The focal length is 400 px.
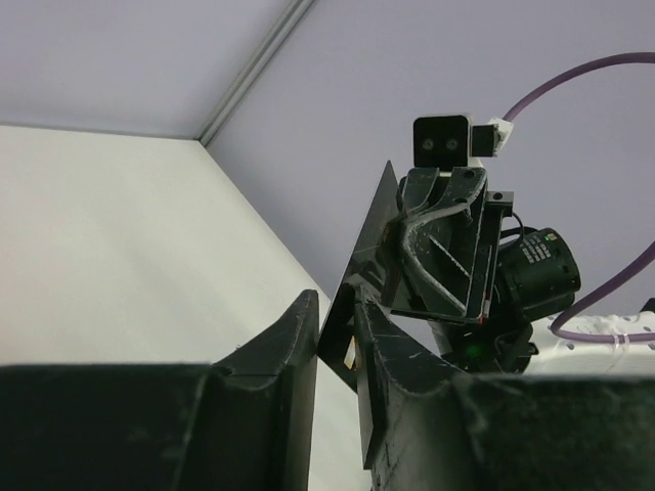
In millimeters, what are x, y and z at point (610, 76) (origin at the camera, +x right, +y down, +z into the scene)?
(452, -277, 643)

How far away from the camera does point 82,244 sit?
50.1 centimetres

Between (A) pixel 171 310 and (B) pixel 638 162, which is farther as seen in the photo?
(B) pixel 638 162

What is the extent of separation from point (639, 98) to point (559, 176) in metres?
0.16

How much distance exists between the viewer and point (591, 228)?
0.69 meters

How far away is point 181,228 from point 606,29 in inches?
29.80

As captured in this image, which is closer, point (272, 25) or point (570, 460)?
point (570, 460)

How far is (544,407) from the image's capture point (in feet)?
0.10

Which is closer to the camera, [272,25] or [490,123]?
[490,123]

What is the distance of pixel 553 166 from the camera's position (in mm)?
696

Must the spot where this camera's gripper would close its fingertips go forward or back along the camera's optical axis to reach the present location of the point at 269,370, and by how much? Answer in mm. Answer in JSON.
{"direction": "back", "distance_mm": 75}

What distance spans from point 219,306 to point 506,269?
42.3 centimetres

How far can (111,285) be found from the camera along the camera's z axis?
0.49 metres

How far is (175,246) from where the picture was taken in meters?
0.62

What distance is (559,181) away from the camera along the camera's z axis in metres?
0.70

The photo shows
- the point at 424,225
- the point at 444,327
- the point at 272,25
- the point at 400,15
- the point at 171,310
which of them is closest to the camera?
the point at 424,225

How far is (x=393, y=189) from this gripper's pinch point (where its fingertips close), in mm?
60

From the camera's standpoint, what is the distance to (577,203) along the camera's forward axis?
693mm

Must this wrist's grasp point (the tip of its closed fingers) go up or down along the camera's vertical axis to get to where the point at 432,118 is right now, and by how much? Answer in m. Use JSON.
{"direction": "up", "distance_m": 0.115}

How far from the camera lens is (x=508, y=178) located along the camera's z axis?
72.6 cm

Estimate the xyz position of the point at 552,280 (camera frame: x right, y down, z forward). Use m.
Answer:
(0.171, 0.027, 0.309)

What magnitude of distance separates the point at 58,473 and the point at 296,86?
883 mm

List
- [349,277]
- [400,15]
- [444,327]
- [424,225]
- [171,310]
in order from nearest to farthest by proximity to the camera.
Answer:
1. [349,277]
2. [424,225]
3. [444,327]
4. [171,310]
5. [400,15]

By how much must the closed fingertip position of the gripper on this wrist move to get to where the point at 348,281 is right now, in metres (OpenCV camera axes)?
(0.005, -0.005, 0.004)

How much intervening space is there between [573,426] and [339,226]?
2.731 feet

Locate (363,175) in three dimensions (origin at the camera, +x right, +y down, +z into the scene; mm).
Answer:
(64, -145, 821)

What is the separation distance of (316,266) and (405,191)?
641 mm
